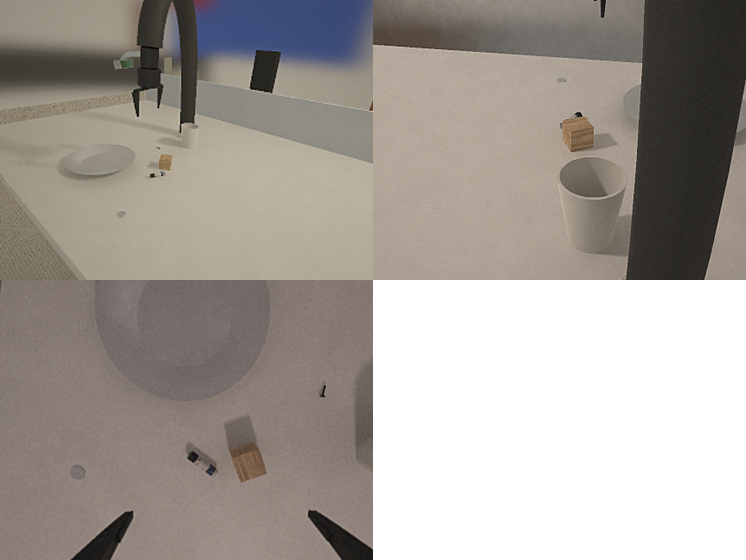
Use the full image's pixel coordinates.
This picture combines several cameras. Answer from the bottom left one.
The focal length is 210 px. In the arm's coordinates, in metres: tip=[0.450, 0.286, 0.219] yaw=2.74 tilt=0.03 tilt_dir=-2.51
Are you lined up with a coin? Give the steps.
Coin: pixel (77, 473)
Spot straight below the gripper: (208, 436)
Offset right in the picture ≈ -0.201 m
Offset up in the picture ≈ -0.055 m
Picture right, in the arm's axes = (cos(yaw), sin(yaw)) = (cos(2.74), sin(2.74)) = (-0.920, 0.391)
Picture up, in the arm's axes = (-sin(yaw), cos(yaw)) = (-0.391, -0.920)
Move = offset right × picture right + offset up × picture up = -0.201 × (-0.920, 0.391) + (-0.055) × (-0.391, -0.920) = (0.206, -0.028) m
Target = tip + move = (0.450, 0.286) + (0.206, -0.028) = (0.656, 0.258) m
Distance to move = √(0.206² + (-0.028)²) = 0.208 m
Lined up (within 0.02 m)? 0.208 ≥ 0.02, so no
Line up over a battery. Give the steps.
Battery: pixel (202, 464)
Spot straight below the gripper: (208, 436)
Offset right in the picture ≈ -0.010 m
Offset up in the picture ≈ -0.038 m
Picture right, in the arm's axes = (cos(yaw), sin(yaw)) = (cos(2.74), sin(2.74)) = (-0.920, 0.391)
Picture up, in the arm's axes = (-sin(yaw), cos(yaw)) = (-0.391, -0.920)
Move = offset right × picture right + offset up × picture up = -0.010 × (-0.920, 0.391) + (-0.038) × (-0.391, -0.920) = (0.024, 0.031) m
Target = tip + move = (0.450, 0.286) + (0.024, 0.031) = (0.474, 0.317) m
Distance to move = √(0.024² + 0.031²) = 0.039 m
Already lined up (within 0.02 m)? 0.039 ≥ 0.02, so no
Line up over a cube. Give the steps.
Cube: pixel (248, 462)
Spot straight below the gripper: (208, 436)
Offset right in the picture ≈ 0.054 m
Offset up in the picture ≈ -0.027 m
Picture right, in the arm's axes = (cos(yaw), sin(yaw)) = (cos(2.74), sin(2.74)) = (-0.920, 0.391)
Picture up, in the arm's axes = (-sin(yaw), cos(yaw)) = (-0.391, -0.920)
Move = offset right × picture right + offset up × picture up = 0.054 × (-0.920, 0.391) + (-0.027) × (-0.391, -0.920) = (-0.039, 0.046) m
Target = tip + move = (0.450, 0.286) + (-0.039, 0.046) = (0.411, 0.332) m
Distance to move = √((-0.039)² + 0.046²) = 0.060 m
Already lined up (within 0.02 m)? 0.060 ≥ 0.02, so no
